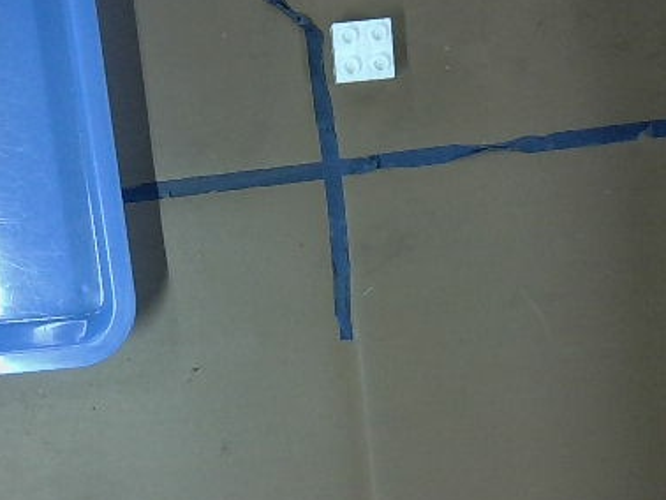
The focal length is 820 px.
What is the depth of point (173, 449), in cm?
49.6
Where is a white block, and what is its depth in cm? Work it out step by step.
Position in the image: (360, 44)
Endpoints: (360, 21), (366, 79)
Size in the image = √((366 − 360)² + (79 − 21)²) = 58 px
Physical size ≈ 3.0 cm
Distance = focal length × physical size ÷ size in the image = 820 × 3.0 ÷ 58 = 42.4 cm
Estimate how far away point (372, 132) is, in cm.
46.3
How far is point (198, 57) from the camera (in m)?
0.459
